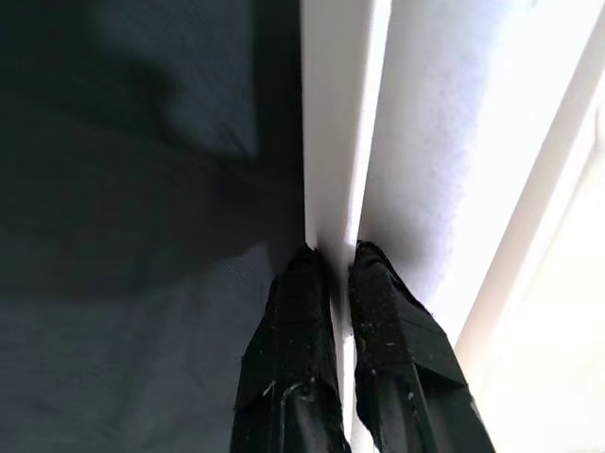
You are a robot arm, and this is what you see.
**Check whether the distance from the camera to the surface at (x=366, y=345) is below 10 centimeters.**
Yes

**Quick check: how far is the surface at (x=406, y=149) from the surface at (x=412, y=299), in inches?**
1.3

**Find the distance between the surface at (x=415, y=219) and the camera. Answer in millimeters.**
99

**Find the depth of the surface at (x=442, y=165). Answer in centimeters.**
8.5

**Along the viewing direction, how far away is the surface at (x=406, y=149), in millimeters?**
82

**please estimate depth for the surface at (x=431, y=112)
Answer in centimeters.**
7.8

